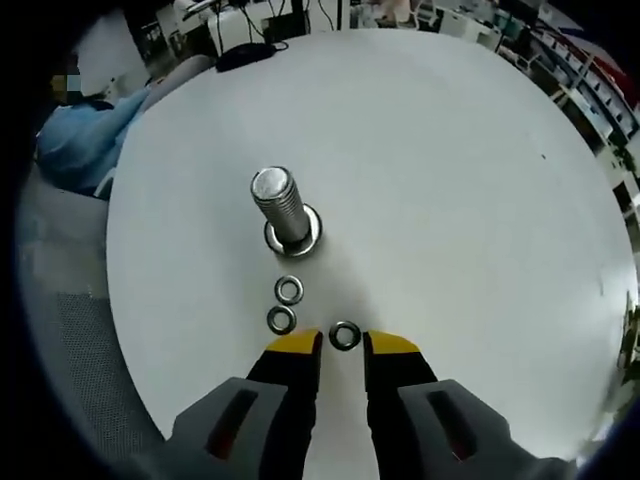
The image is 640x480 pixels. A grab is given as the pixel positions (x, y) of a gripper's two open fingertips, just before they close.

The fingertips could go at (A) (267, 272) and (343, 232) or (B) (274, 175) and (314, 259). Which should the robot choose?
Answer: B

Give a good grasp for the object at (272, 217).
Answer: [[251, 236], [322, 199]]

